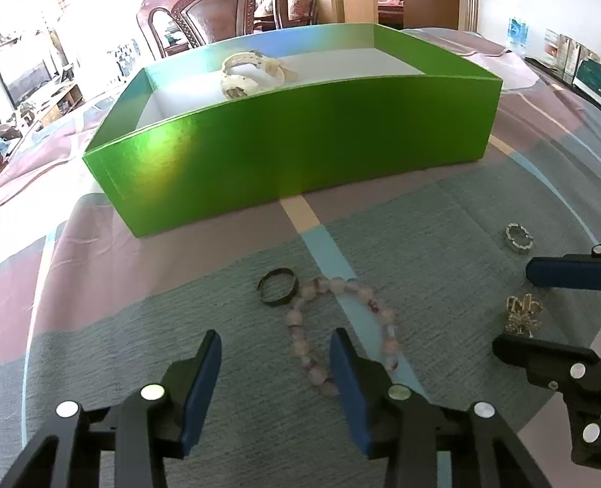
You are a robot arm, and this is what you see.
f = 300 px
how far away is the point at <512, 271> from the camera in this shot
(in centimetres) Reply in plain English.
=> The camera is 14.2 cm from the point at <512, 271>.
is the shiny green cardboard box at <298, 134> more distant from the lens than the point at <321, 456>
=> yes
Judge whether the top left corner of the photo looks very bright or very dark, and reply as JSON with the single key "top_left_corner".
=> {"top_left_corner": "very bright"}
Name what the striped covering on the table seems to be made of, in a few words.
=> Woven fabric
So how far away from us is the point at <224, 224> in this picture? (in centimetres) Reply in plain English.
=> About 18.0 cm.
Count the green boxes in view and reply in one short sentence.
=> There is one green box.
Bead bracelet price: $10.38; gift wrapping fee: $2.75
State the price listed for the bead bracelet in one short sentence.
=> The bead bracelet is priced at $10.38.
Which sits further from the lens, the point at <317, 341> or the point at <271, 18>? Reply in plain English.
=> I think the point at <271, 18>.
